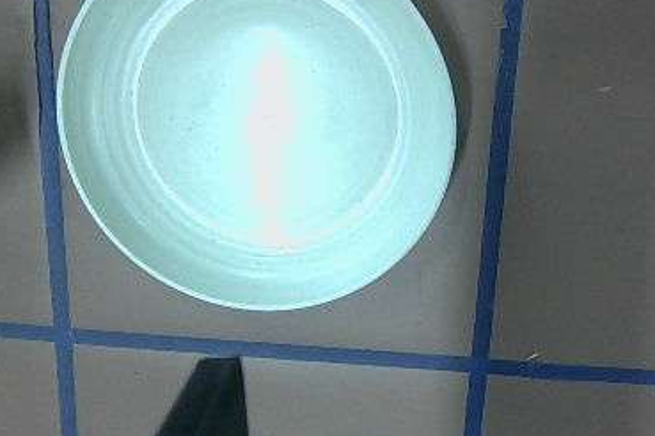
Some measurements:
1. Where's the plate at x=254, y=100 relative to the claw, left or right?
left
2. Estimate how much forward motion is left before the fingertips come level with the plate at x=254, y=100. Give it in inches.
11 inches
